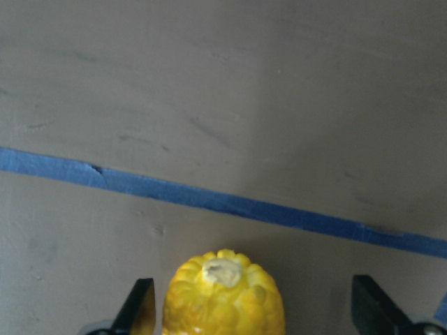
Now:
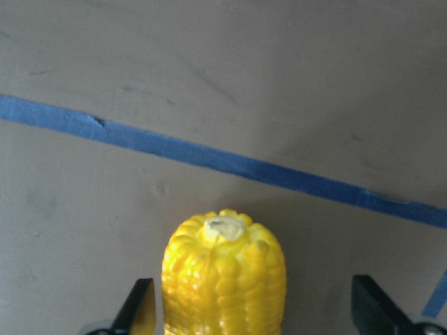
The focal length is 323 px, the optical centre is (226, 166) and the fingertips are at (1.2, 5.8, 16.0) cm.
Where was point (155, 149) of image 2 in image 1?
[152, 193]
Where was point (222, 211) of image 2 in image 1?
[220, 252]
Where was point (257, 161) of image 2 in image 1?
[252, 201]
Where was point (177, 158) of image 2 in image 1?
[173, 200]
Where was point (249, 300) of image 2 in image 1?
out of view
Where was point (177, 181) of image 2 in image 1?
[174, 223]
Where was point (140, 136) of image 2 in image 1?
[137, 181]
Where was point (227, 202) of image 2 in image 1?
[224, 240]
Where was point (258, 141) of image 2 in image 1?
[252, 182]
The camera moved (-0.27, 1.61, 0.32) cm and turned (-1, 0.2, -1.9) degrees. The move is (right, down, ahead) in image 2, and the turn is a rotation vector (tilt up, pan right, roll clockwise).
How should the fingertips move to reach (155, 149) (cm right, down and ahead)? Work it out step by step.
In image 1: (152, 193)
Lens distortion: small
Without the rotation = (152, 193) rotated by (1, -0.2, 1.9) degrees = (150, 185)
Disparity in y = 185 - 149 = 36 px
Pixels from centre = 185 - 166 = 19 px
Depth = (focal length * move down - pixels from centre * move ahead) / disparity = (323 * 1.61 - 19 * 0.32) / 36 = (520.03 - 6.08) / 36 = 513.95 / 36 = 14.3 cm
Right of the camera = (x - centre x) * depth / focal length = (155 - 226) * 14.3 / 323 = -3.1 cm
Down from the camera = (y - centre y) * depth / focal length = (149 - 166) * 14.3 / 323 = -0.8 cm
Offset = (right, down, depth) - fingertips = (-3.1, -0.8, 14.3) - (1.2, 5.8, 16.0) = (-4.3, -6.6, -1.7) cm
Would the fingertips close on that exact spot? no
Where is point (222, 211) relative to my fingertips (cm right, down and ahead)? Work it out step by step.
In image 1: (220, 252)
Lens distortion: small
Without the rotation = (220, 252) rotated by (1, -0.2, 1.9) degrees = (216, 246)
Disparity in y = 246 - 211 = 35 px
Pixels from centre = 246 - 166 = 80 px
Depth = (focal length * move down - pixels from centre * move ahead) / disparity = (323 * 1.61 - 80 * 0.32) / 35 = (520.03 - 25.6) / 35 = 494.43 / 35 = 14.1 cm
Right of the camera = (x - centre x) * depth / focal length = (222 - 226) * 14.1 / 323 = -0.2 cm
Down from the camera = (y - centre y) * depth / focal length = (211 - 166) * 14.1 / 323 = 2.0 cm
Offset = (right, down, depth) - fingertips = (-0.2, 2.0, 14.1) - (1.2, 5.8, 16.0) = (-1.4, -3.8, -1.9) cm
Would the fingertips close on that exact spot? no
